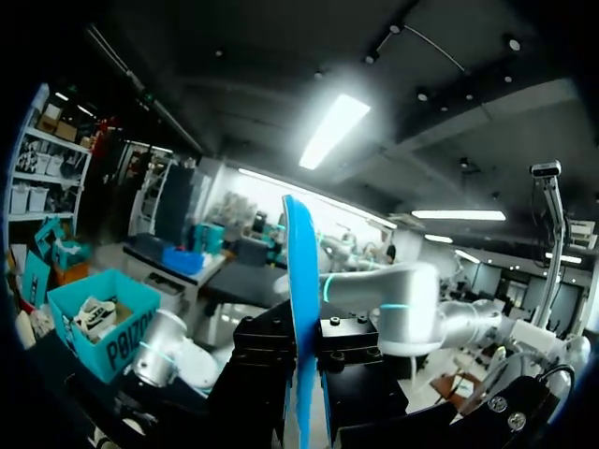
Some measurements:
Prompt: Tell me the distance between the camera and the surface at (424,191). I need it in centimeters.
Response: 456

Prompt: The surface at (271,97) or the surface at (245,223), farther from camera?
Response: surface at (245,223)

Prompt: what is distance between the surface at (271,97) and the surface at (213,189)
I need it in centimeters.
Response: 468

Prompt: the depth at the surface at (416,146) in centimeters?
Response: 243

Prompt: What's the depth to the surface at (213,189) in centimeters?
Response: 625

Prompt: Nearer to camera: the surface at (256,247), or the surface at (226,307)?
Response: surface at (226,307)

